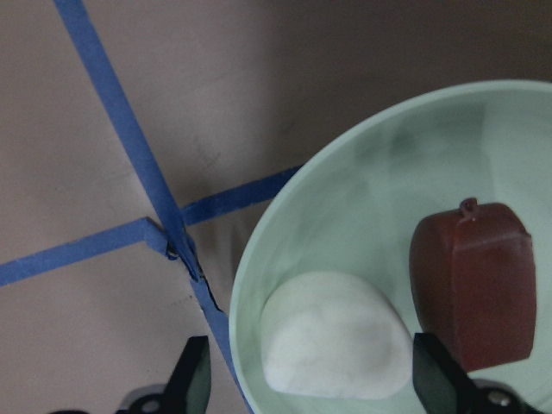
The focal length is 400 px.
How far is pixel <113, 272> from me, looking through this camera? Roughly is fine. Write numbers in words.
Answer: Eighteen centimetres.
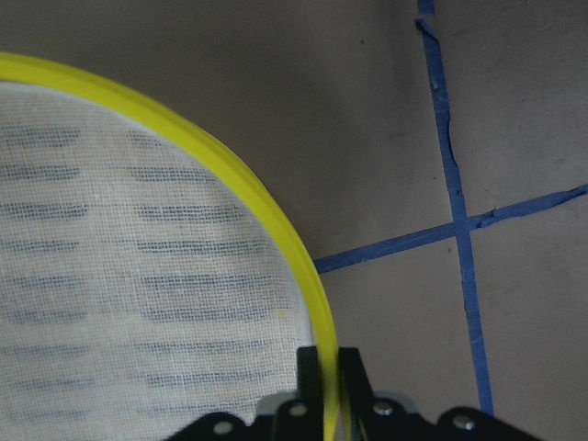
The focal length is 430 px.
How far is pixel <535, 31> from me, looking through this camera? Roughly is fine. Write numbers in words.
Answer: Twenty-seven centimetres.
